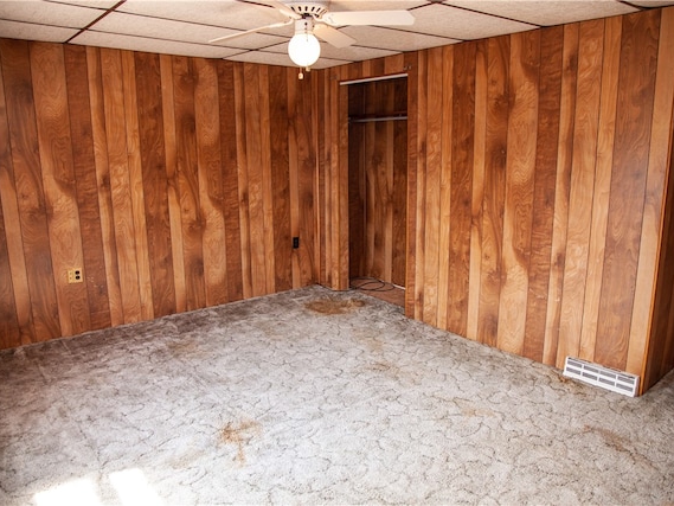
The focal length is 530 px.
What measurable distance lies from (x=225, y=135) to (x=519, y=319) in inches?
115

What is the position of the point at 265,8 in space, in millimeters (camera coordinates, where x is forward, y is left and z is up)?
(2761, 371, 1276)

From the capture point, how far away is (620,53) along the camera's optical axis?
296 cm

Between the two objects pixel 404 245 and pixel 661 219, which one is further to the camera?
pixel 404 245

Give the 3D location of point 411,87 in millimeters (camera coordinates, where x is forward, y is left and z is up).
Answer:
(4162, -592, 1314)

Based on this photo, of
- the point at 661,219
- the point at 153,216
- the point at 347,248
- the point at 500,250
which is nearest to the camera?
the point at 661,219

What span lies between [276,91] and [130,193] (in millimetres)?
1657

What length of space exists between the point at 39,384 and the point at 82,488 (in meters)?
1.26

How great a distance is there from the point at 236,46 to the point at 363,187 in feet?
7.43

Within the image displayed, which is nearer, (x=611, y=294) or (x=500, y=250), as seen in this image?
(x=611, y=294)

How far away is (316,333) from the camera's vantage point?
13.6ft

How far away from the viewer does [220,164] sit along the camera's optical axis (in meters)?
4.73

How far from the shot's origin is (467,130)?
3.81m

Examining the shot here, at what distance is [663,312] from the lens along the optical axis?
125 inches

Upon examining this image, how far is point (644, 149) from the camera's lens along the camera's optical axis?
115 inches

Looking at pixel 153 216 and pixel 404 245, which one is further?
pixel 404 245

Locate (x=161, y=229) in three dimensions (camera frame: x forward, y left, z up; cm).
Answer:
(448, 148, 20)

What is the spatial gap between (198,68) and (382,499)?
12.1 feet

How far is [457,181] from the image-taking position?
3948 mm

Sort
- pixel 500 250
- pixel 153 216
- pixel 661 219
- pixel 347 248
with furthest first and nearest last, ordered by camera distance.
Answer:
pixel 347 248 → pixel 153 216 → pixel 500 250 → pixel 661 219

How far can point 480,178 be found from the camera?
3784mm

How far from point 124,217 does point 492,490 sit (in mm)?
3383

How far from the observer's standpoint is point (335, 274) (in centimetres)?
532
